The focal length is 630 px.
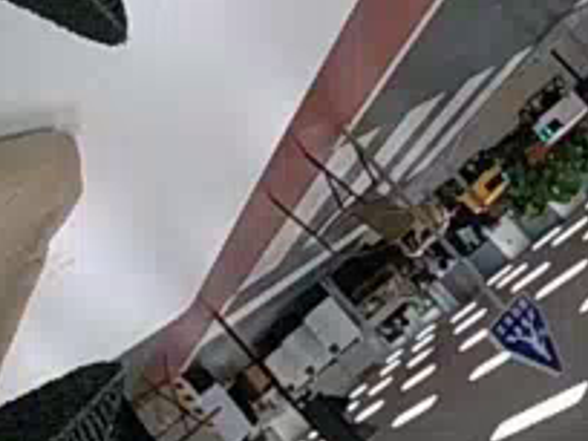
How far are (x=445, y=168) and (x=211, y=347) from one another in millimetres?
3611

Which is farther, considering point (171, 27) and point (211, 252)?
point (211, 252)

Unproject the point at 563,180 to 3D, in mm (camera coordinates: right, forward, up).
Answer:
(4215, 9310, 631)

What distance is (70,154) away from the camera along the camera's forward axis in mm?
484

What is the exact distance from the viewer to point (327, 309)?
29.657 ft

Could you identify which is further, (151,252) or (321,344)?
(321,344)

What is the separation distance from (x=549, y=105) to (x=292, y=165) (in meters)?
6.013

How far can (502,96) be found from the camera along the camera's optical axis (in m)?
6.990

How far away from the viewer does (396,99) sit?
13.842 ft

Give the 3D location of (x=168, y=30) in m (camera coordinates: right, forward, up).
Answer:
(-0.089, 0.462, 0.138)

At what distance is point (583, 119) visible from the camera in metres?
8.972

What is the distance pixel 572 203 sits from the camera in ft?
30.840

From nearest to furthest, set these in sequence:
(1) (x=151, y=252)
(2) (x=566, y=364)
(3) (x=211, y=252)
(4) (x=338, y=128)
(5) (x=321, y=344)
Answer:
(1) (x=151, y=252), (3) (x=211, y=252), (4) (x=338, y=128), (2) (x=566, y=364), (5) (x=321, y=344)

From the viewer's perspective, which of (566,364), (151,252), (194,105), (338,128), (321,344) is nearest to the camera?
(194,105)

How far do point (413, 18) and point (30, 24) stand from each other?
3172 millimetres

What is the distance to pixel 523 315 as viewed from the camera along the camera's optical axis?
12.056ft

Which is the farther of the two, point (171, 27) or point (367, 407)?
point (367, 407)

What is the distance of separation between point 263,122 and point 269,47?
0.486 ft

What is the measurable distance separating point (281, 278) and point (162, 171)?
610.1 centimetres

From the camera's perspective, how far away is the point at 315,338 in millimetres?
9101

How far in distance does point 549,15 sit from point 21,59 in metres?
5.874

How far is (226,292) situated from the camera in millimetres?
5525

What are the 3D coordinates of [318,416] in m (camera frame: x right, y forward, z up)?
(0.233, 5.625, -1.743)
